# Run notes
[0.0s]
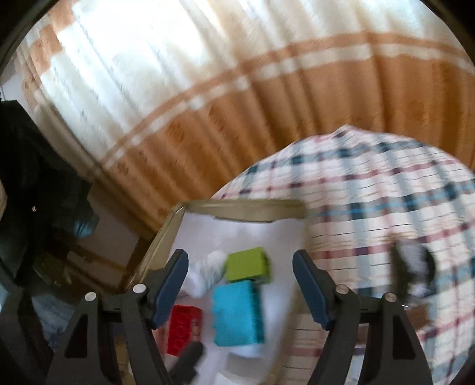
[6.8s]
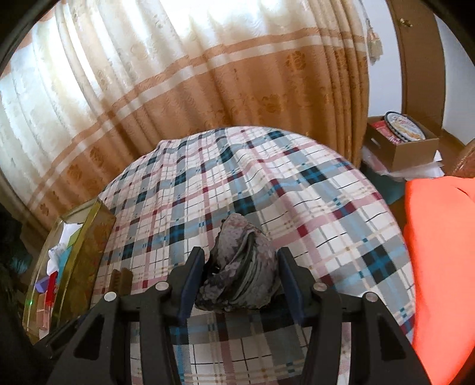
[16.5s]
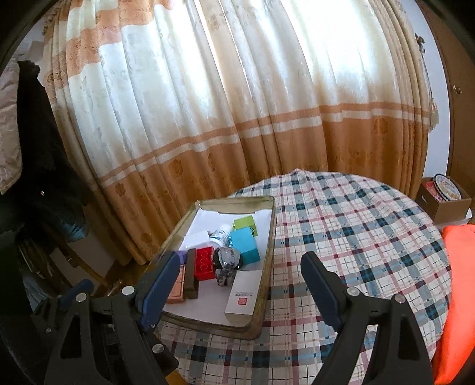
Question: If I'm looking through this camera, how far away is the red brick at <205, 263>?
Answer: Maybe 29.3 cm.

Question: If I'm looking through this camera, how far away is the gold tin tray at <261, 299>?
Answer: I'd say 20.3 cm.

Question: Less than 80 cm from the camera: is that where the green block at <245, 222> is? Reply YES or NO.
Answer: YES

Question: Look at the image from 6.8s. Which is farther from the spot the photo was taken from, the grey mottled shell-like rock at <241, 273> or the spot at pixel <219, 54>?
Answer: The spot at pixel <219, 54> is more distant.

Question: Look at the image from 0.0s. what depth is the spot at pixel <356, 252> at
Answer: I'd say 16.2 cm.

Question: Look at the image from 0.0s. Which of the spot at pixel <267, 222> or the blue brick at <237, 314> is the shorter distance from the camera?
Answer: The blue brick at <237, 314> is nearer.

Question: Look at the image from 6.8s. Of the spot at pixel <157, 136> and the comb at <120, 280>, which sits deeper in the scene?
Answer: I'd go with the spot at pixel <157, 136>.

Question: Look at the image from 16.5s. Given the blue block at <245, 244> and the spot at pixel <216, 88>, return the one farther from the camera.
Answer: The spot at pixel <216, 88> is the farther one.

